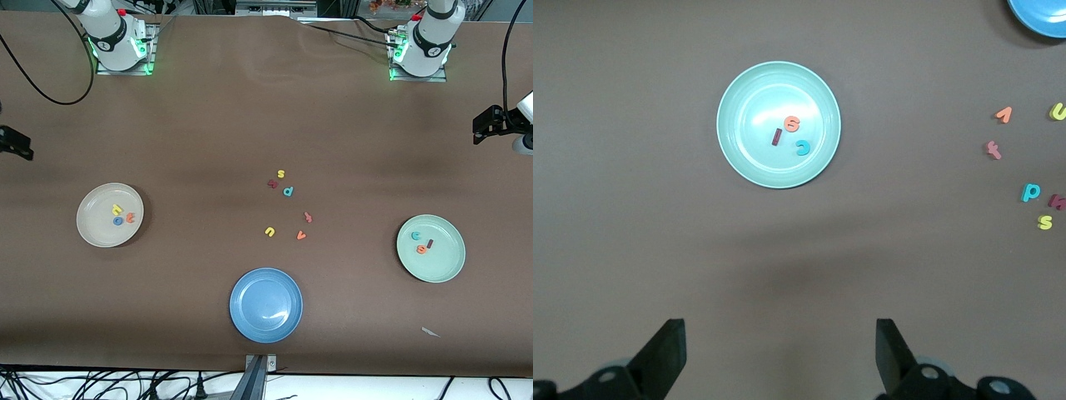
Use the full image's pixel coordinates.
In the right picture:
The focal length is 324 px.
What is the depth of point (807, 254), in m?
0.570
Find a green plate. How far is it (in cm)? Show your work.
Location: (746, 154)
Endpoints: (778, 61), (778, 188)
Apparent size = 188 − 61 = 127 px
Actual size ≈ 20.0 cm
Depth = focal length × actual size / apparent size = 324 × 20.0 / 127 = 51.0 cm
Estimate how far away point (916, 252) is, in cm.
56.9
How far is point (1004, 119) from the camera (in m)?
0.532
